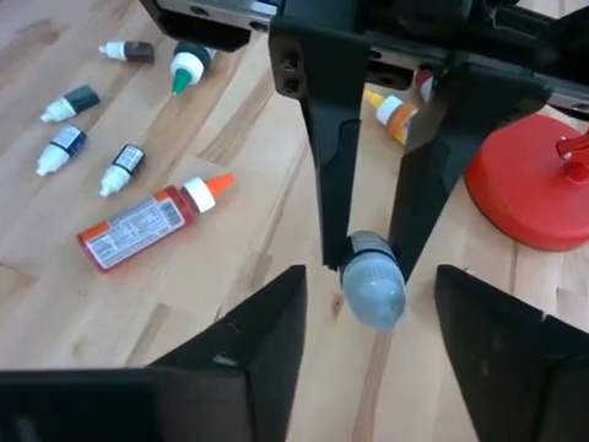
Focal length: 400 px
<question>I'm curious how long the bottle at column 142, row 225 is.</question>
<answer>12.0 centimetres</answer>
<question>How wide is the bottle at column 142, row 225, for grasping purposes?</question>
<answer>3.0 centimetres</answer>
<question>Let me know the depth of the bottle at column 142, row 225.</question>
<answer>28.9 centimetres</answer>
